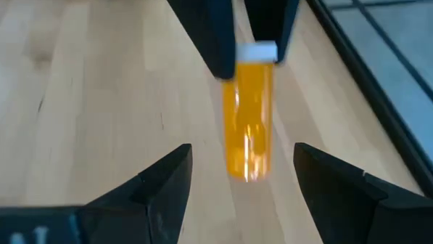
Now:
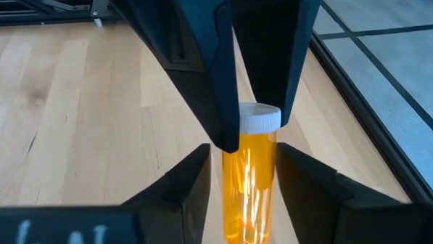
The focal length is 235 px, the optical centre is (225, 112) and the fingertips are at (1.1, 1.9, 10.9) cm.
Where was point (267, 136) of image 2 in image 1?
[263, 69]
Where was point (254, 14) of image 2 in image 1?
out of view
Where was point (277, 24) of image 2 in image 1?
out of view
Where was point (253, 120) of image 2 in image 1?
[249, 51]
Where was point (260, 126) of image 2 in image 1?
[256, 56]
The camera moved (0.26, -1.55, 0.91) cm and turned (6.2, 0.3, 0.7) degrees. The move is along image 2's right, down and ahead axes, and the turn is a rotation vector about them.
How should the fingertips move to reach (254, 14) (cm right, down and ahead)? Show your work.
Same point in image 1: out of view, so can't triangulate
Depth by eye: about 10.0 cm
Right of the camera = (x - centre x) * depth / focal length = (254 - 225) * 10.0 / 235 = 1.2 cm
Down from the camera = (y - centre y) * depth / focal length = (14 - 112) * 10.0 / 235 = -4.2 cm
Offset = (right, down, depth) - fingertips = (1.2, -4.2, 10.0) - (1.1, 1.9, 10.9) = (0.1, -6.1, -0.9) cm
Would closing now pinch that exact spot? no
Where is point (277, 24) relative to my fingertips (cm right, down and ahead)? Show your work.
Same point in image 1: out of view, so can't triangulate
Depth by eye: about 9.3 cm
Right of the camera = (x - centre x) * depth / focal length = (277 - 225) * 9.3 / 235 = 2.1 cm
Down from the camera = (y - centre y) * depth / focal length = (24 - 112) * 9.3 / 235 = -3.5 cm
Offset = (right, down, depth) - fingertips = (2.1, -3.5, 9.3) - (1.1, 1.9, 10.9) = (1.0, -5.4, -1.6) cm
Would closing now pinch that exact spot? no
